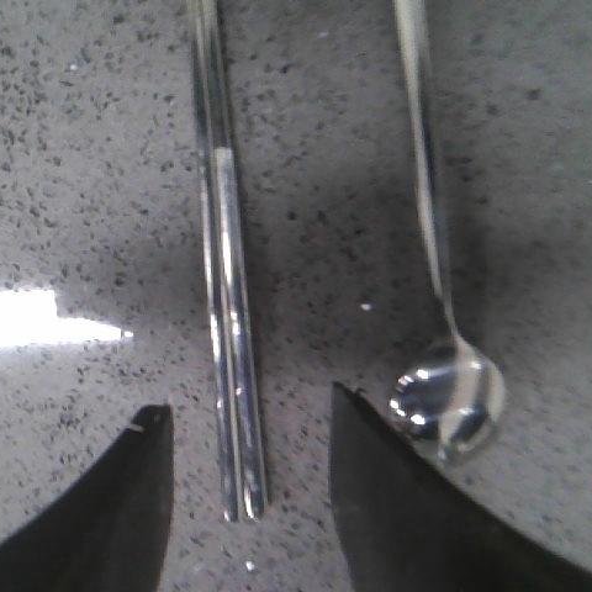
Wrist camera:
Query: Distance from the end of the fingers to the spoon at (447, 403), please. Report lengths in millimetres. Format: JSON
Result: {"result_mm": 97}
